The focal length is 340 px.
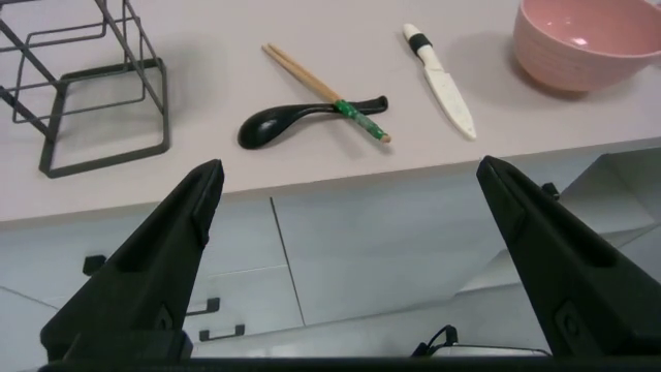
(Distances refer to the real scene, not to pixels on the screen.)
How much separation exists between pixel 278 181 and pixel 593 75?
336 mm

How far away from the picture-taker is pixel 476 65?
0.42m

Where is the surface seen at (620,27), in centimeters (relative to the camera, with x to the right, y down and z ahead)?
(34.3, -19.3, 39.3)

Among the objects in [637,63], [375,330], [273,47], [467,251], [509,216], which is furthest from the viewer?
[375,330]

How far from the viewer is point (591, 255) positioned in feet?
0.28

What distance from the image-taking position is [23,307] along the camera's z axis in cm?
50.3

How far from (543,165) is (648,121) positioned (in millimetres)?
112

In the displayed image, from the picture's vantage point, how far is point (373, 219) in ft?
1.43

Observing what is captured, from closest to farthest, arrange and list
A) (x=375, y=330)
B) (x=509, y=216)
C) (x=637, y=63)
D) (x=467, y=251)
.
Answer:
1. (x=509, y=216)
2. (x=637, y=63)
3. (x=467, y=251)
4. (x=375, y=330)

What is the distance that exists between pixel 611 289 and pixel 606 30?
0.48 m

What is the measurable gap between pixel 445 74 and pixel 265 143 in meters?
0.23

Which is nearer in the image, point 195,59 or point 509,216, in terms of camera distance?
point 509,216

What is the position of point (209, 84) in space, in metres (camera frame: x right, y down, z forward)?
(-0.144, -0.129, 0.408)

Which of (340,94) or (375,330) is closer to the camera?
(340,94)

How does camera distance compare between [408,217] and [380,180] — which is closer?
[380,180]

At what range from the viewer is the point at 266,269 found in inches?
20.54

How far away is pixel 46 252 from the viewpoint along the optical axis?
39.4 centimetres

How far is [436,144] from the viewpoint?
1.131 feet

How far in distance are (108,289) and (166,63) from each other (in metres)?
0.44

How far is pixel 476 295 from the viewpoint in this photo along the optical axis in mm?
1025

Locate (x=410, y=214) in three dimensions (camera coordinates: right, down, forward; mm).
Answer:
(107, 30, 440)

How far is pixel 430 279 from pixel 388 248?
236 mm

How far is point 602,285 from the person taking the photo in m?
0.07
